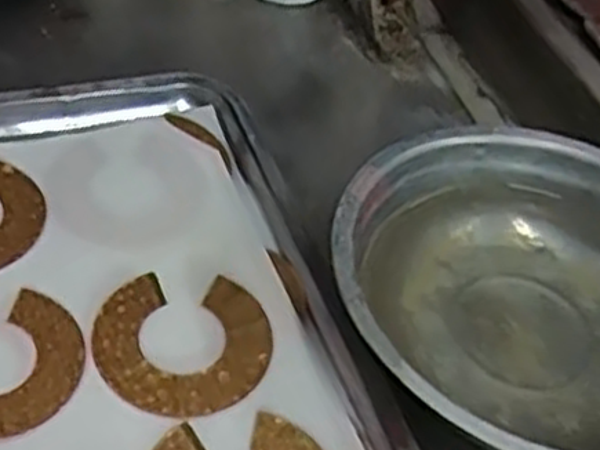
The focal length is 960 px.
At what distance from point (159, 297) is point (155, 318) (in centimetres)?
1.3

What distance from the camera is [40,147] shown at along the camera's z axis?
0.536 metres

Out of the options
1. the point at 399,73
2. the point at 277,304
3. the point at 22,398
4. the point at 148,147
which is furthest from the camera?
the point at 399,73

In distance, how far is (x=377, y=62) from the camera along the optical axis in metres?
0.658

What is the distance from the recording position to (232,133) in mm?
561

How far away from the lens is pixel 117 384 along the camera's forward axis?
44.0 centimetres

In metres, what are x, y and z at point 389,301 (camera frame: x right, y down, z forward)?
(0.044, 0.038, 0.487)

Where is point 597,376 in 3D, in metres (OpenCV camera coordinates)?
(0.143, 0.072, 0.483)

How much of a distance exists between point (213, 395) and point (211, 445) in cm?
2.4

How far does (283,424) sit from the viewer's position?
17.14 inches

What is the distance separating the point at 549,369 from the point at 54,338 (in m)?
0.239

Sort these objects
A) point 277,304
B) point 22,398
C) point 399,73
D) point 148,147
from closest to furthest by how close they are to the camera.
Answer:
1. point 22,398
2. point 277,304
3. point 148,147
4. point 399,73

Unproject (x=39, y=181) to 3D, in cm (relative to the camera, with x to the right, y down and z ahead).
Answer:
(-14.4, -2.4, 52.0)

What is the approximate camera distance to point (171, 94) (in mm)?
565

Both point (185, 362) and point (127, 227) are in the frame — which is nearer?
point (185, 362)

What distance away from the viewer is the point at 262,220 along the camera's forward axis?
522 mm

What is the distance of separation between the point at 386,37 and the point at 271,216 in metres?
0.203

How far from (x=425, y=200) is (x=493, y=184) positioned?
40mm

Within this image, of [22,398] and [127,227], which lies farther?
[127,227]

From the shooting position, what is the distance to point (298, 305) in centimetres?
48.4

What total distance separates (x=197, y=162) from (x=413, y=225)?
12.5 centimetres

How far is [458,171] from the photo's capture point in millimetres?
529

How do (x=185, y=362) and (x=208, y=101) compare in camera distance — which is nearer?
(x=185, y=362)
